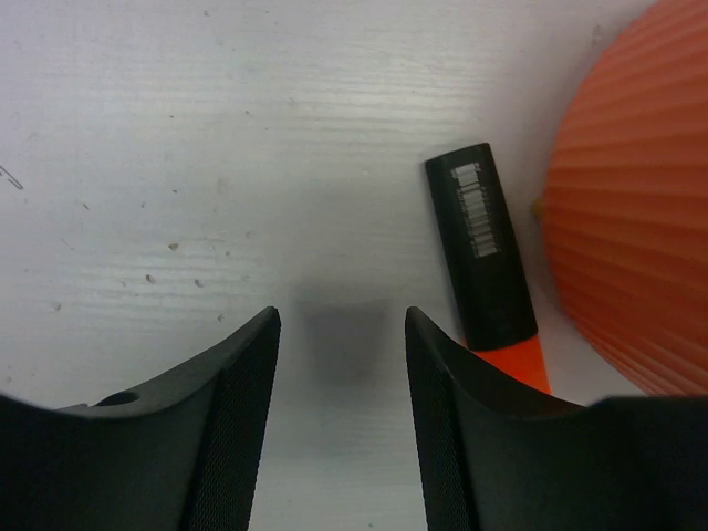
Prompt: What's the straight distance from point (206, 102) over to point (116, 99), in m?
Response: 0.030 m

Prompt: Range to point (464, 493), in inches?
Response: 2.7 in

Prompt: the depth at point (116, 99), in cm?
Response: 14.6 cm

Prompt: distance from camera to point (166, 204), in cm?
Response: 15.4 cm

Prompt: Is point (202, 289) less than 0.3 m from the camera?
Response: yes

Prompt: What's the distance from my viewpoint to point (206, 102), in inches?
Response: 5.8 in

